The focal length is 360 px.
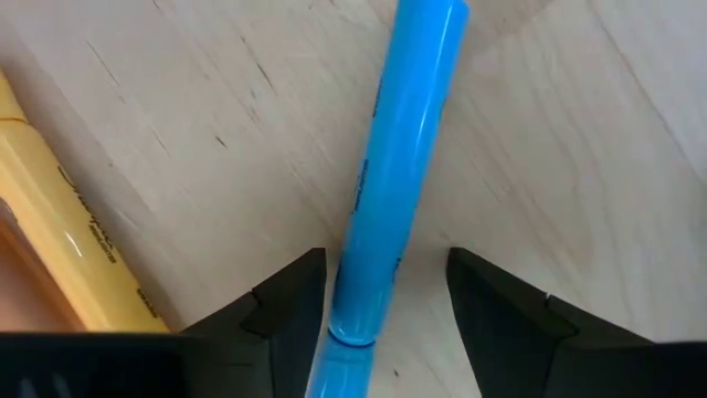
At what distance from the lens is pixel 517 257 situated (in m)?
0.103

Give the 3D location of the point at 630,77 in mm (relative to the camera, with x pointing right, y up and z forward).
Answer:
(71, 32, 92)

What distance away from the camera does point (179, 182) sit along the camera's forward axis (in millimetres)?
110

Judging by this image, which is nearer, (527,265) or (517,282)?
(517,282)

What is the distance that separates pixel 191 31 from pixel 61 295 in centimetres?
9.9

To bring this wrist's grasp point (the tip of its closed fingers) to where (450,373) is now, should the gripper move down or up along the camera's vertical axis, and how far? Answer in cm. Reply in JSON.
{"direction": "down", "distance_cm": 3.4}

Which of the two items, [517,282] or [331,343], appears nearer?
[517,282]

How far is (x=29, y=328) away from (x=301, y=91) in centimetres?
12.5

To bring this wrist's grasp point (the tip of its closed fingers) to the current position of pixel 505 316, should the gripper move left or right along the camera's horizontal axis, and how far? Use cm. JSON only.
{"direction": "right", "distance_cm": 2.1}

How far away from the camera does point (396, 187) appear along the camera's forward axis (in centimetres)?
8.9

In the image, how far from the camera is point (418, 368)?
0.367 ft

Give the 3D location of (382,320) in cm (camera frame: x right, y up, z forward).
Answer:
(0.8, -3.3, 10.2)

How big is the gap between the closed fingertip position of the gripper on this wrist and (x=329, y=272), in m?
0.018

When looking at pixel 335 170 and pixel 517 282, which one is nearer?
pixel 517 282

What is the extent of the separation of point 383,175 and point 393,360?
6.1 centimetres

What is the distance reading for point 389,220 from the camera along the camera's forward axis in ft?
0.300

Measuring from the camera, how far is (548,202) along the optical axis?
9.9 centimetres

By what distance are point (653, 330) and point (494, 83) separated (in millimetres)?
84

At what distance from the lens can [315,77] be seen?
101 mm

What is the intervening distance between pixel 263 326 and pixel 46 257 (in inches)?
3.50

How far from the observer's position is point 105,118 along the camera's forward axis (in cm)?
11.0

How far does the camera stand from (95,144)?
0.366ft

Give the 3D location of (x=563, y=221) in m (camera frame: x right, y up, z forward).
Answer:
(0.058, -0.005, 0.100)

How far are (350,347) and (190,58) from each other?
3.76 inches

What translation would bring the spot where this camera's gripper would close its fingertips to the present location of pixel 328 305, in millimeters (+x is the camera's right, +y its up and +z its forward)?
(-19, -13, 2)
